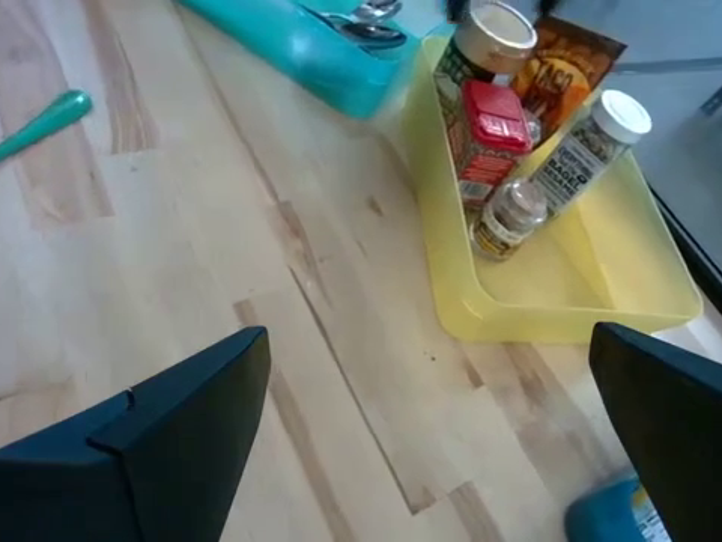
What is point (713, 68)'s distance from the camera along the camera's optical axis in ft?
9.51

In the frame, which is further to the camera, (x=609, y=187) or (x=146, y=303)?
(x=609, y=187)

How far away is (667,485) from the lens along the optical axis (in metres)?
0.09

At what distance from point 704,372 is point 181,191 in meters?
0.32

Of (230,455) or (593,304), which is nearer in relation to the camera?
(230,455)

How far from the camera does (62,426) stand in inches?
2.62

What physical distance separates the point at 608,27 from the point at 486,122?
9.745ft

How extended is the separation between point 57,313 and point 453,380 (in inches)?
9.14

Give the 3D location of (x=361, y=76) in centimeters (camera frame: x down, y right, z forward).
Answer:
(-15.6, 0.1, 39.5)

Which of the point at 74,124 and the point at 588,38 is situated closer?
the point at 74,124

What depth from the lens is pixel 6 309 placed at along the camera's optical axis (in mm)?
269

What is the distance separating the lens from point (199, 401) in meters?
0.08

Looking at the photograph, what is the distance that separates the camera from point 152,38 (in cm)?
40.3

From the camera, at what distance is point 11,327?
10.44 inches

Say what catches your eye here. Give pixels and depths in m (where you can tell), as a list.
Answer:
- small clear jar (506,222)
- orange packet (567,63): 0.393 m
- white-capped bottle (581,151): 0.374 m
- red carton (494,128): 0.336 m
- round tin (494,36): 0.341 m

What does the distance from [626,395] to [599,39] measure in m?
0.37

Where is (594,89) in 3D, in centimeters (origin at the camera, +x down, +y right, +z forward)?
(-15.3, 19.8, 39.9)

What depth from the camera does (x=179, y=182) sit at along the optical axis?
339 millimetres
